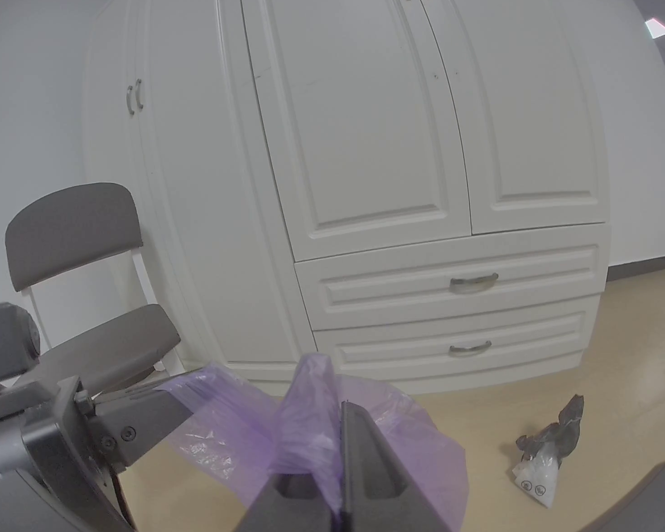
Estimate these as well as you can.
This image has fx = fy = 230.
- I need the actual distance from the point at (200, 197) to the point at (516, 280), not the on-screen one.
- 31.1 inches
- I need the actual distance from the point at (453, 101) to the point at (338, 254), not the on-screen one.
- 16.0 inches
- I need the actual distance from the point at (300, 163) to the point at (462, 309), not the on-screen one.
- 19.1 inches
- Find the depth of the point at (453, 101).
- 15.3 inches
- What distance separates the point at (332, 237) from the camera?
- 20.2 inches
